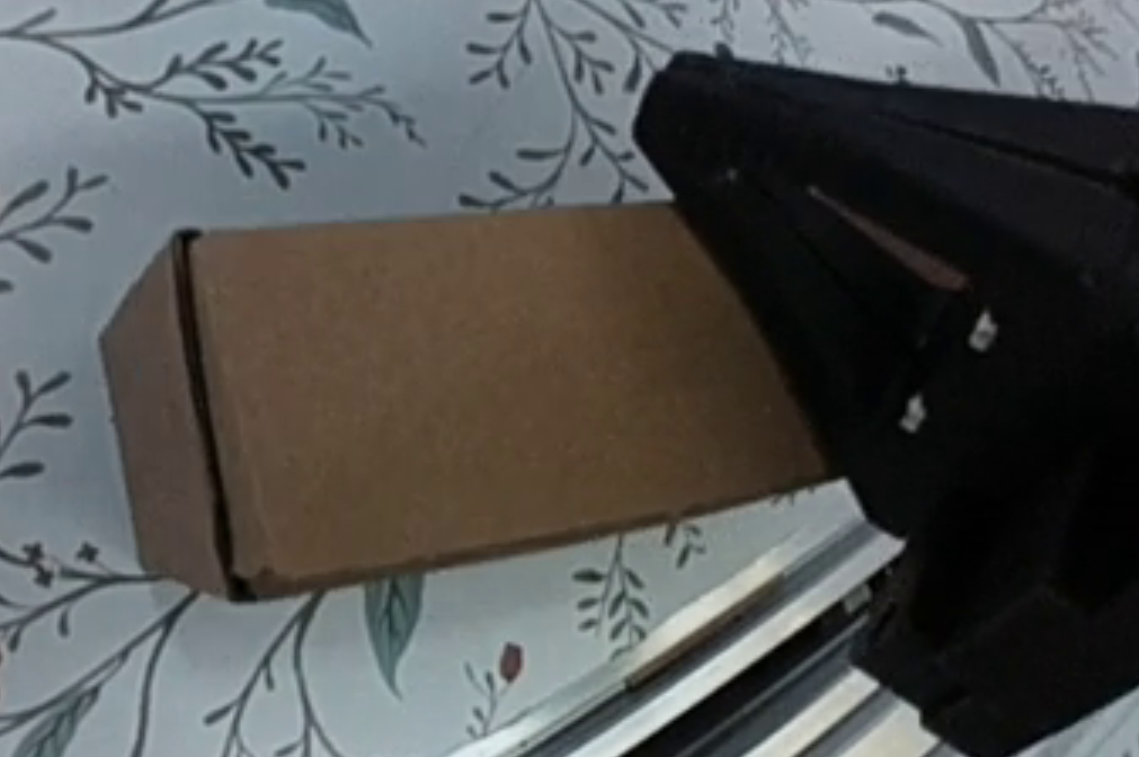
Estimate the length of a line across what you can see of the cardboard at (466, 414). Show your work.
Physical size ≈ 4.9 cm
Edges: (431, 220), (492, 556)
Size in pixels = sqrt((492 - 431)^2 + (556 - 220)^2) = 341 px
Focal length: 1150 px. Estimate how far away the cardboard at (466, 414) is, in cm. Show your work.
Depth = focal length * physical size / size in pixels = 1150 * 4.9 / 341 = 16.5 cm
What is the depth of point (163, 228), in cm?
24.0
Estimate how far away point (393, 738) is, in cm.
24.2
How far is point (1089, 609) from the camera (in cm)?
12.1
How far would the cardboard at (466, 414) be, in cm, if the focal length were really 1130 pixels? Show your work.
Depth = focal length * physical size / size in pixels = 1130 * 4.9 / 341 = 16.2 cm
